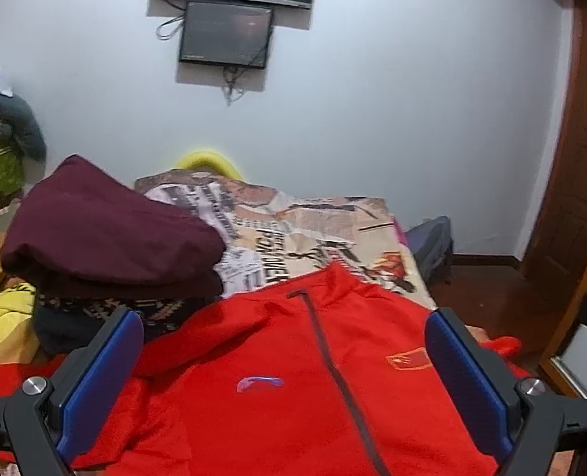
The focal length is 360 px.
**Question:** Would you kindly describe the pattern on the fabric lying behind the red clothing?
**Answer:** It has a newspaper-style print with dark lettering and picture-like patches on a pale background.

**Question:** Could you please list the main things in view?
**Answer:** Red jacket, dark maroon cushion-like item, printed fabric, wall, floor, gripper fingers

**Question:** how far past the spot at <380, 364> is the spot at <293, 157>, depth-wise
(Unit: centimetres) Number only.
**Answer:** 117.4

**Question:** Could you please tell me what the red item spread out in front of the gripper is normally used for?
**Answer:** It is a garment normally worn on the upper body to keep warm.

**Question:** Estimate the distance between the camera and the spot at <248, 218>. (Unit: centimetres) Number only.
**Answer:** 88.5

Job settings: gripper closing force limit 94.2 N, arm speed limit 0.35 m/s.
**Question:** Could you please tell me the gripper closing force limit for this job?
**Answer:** The gripper closing force limit is 94.2 N.

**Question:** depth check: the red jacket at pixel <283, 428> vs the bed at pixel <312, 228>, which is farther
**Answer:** bed

